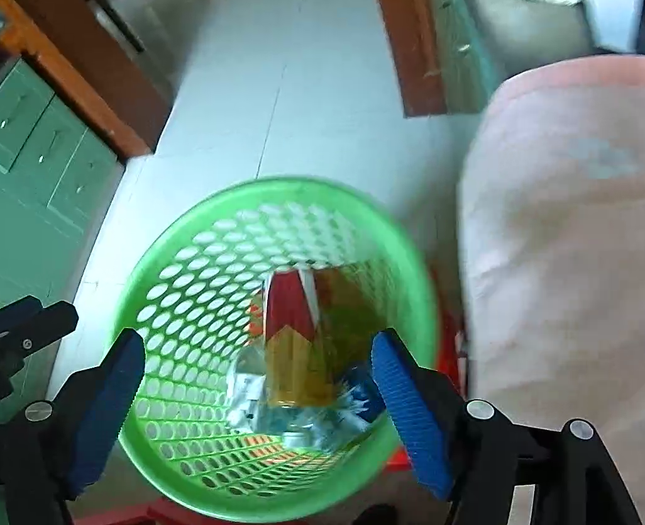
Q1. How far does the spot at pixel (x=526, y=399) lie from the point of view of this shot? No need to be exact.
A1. 0.18 meters

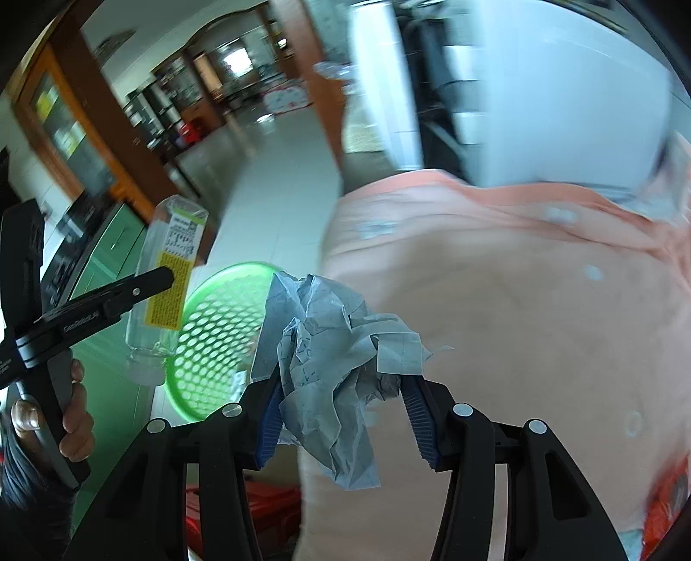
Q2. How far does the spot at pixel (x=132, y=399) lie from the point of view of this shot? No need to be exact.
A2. 1.12 meters

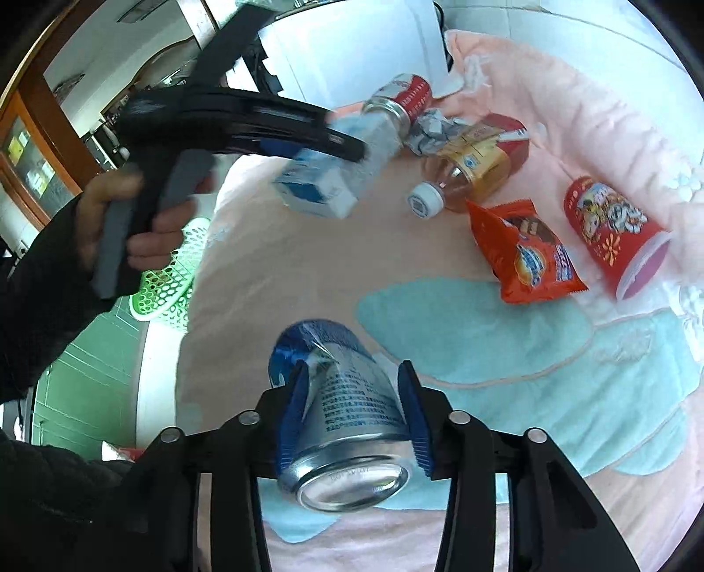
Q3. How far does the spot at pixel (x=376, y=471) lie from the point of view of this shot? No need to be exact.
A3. 0.10 meters

